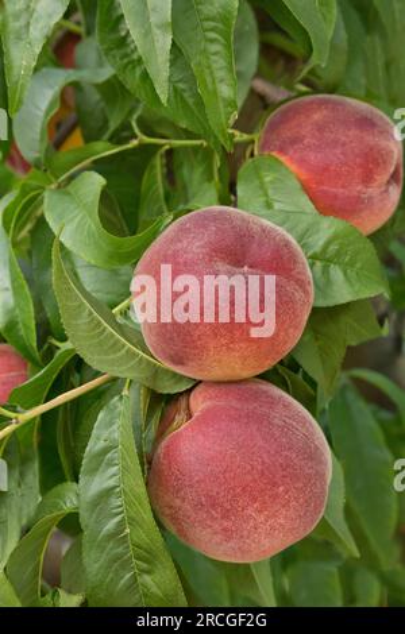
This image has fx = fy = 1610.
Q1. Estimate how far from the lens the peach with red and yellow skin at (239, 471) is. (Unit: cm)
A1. Depth: 65.7 cm.

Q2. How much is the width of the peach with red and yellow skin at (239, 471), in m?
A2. 0.075 m or so.

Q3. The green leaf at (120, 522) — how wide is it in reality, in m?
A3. roughly 0.028 m

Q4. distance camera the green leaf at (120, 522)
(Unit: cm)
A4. Approximately 66.6 cm.

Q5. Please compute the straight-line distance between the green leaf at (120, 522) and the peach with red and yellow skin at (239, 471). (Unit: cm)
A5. Close to 5.4 cm.

